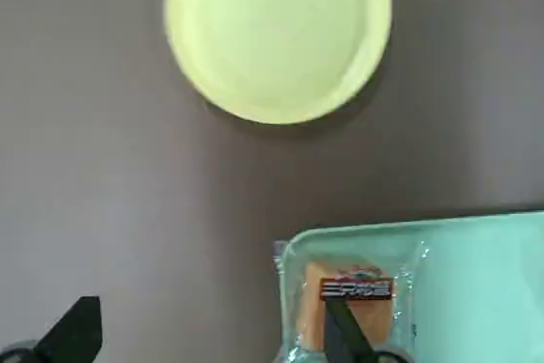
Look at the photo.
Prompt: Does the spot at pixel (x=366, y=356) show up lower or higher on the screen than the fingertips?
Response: In the photo, the spot at pixel (x=366, y=356) appears lower than the fingertips.

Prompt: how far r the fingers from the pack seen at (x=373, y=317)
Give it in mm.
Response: It measures 211 mm.

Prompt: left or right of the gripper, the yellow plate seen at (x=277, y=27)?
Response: Confirmed: right.

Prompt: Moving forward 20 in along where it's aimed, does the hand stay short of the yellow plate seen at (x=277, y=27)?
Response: No

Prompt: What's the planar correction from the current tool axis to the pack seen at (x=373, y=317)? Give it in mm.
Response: It's 121 mm right and 83 mm down.

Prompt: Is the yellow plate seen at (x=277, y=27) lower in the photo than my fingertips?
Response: No.

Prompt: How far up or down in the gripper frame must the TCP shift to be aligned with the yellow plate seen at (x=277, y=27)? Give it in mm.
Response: It's 159 mm up.

